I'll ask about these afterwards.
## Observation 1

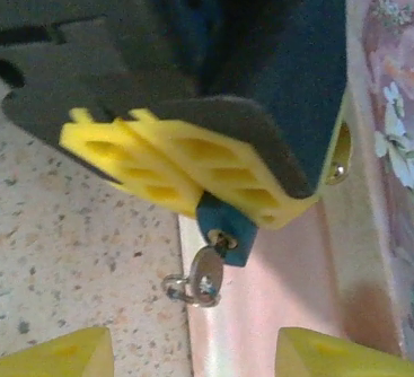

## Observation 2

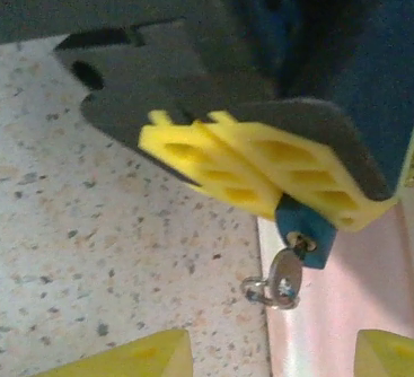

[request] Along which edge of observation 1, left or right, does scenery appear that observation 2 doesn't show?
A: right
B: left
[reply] A
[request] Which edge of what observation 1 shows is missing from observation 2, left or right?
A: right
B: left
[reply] A
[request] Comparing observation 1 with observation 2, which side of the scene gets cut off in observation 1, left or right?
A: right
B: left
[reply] B
